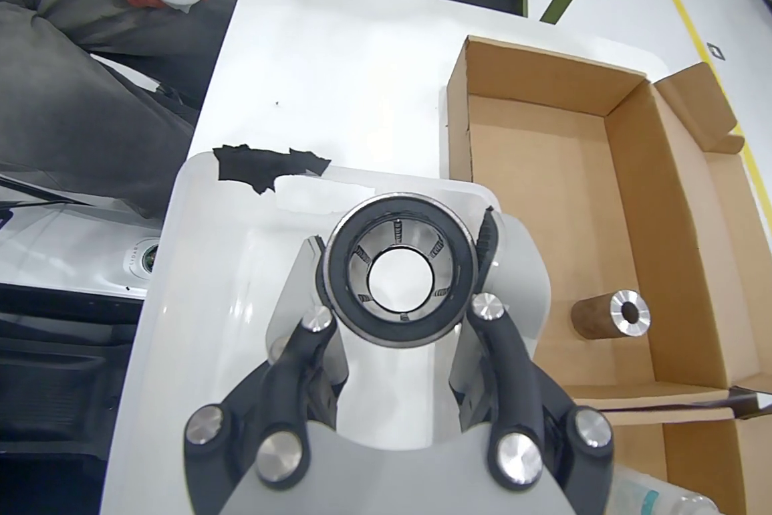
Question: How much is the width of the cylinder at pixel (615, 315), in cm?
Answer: 3.7 cm

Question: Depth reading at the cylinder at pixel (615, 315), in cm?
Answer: 25.3 cm

